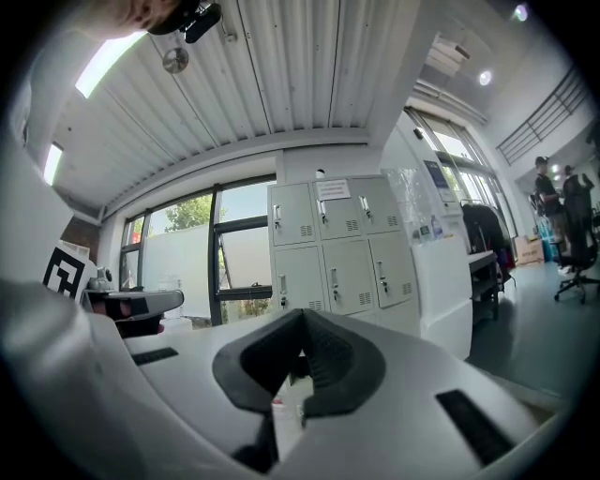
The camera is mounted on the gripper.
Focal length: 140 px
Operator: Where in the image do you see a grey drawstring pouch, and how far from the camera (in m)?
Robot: No grey drawstring pouch in view, so I can't say.
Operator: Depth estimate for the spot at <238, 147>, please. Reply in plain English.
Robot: 1.46 meters from the camera.
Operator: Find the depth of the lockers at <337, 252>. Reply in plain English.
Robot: 0.81 meters or so.
